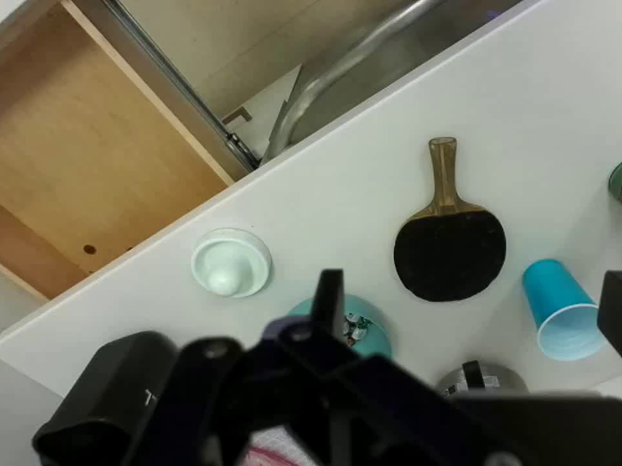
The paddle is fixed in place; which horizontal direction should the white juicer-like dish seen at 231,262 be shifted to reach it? right
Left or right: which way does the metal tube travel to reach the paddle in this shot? right
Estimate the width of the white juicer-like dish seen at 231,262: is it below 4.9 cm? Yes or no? no
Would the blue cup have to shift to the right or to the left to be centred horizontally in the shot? left
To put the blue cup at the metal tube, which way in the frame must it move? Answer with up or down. up
